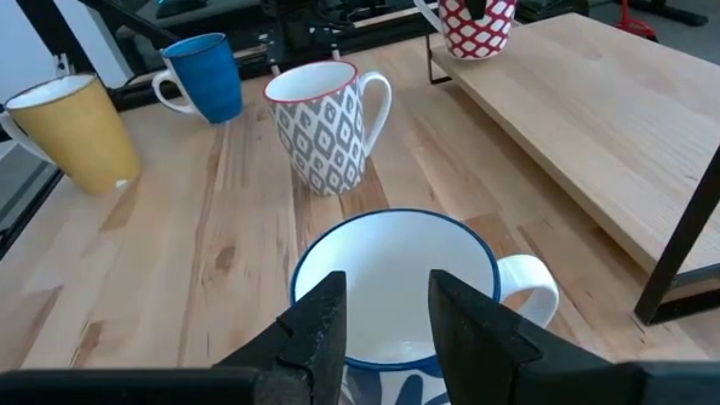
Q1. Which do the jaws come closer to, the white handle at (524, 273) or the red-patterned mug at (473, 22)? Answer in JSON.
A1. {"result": "white handle"}

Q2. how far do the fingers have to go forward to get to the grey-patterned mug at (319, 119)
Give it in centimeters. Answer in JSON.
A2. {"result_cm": 23.7}

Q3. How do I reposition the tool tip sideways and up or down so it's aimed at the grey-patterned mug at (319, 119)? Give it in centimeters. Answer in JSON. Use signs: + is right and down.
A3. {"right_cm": -3.9, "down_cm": -1.9}

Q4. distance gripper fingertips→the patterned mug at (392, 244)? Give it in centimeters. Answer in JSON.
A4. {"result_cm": 8.4}

